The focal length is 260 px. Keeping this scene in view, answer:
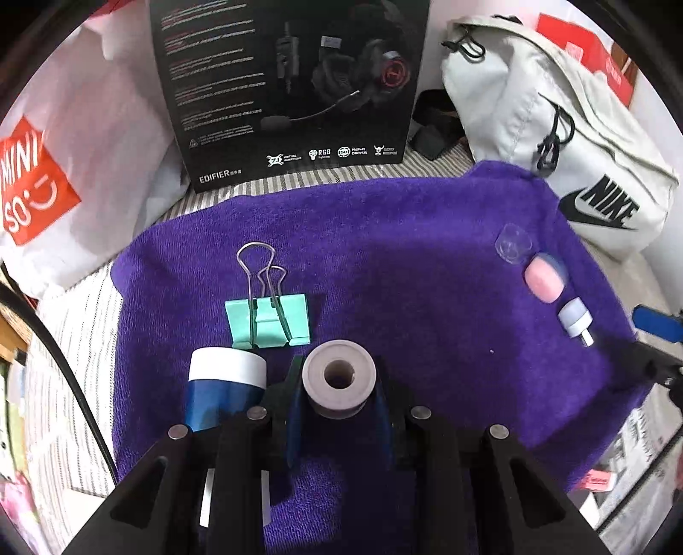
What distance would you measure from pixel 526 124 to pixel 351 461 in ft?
0.908

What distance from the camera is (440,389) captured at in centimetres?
12.2

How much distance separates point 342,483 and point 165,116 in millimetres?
277

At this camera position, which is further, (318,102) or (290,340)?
(318,102)

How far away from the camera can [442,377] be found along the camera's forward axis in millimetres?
126

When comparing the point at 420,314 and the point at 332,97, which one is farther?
the point at 332,97

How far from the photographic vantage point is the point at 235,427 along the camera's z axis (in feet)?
0.229

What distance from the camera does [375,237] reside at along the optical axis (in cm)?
17.0

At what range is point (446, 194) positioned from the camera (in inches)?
6.63

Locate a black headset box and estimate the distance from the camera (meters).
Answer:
(290,86), 0.150 meters

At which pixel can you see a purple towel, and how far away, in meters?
(384, 256), 0.165 meters

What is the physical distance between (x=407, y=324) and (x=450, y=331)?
0.087 feet

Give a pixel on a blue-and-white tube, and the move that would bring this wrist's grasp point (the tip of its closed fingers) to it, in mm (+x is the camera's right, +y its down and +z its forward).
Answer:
(224, 389), offset (-43, 1, -41)

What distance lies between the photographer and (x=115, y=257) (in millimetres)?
171

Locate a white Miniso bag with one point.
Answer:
(64, 171)

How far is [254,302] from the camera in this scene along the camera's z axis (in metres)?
0.123

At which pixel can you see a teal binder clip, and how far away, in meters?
(269,318), 0.126 meters

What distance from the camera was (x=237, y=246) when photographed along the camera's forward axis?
0.498 feet

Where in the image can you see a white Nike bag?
(555,128)

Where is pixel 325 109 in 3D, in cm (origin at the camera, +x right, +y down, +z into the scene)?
(-1.0, -15.3, 17.5)

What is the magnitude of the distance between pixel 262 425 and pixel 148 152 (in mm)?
211

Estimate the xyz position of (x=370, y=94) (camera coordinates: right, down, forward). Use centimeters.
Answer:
(2.8, -16.8, 17.0)

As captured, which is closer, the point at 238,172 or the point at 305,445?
the point at 305,445
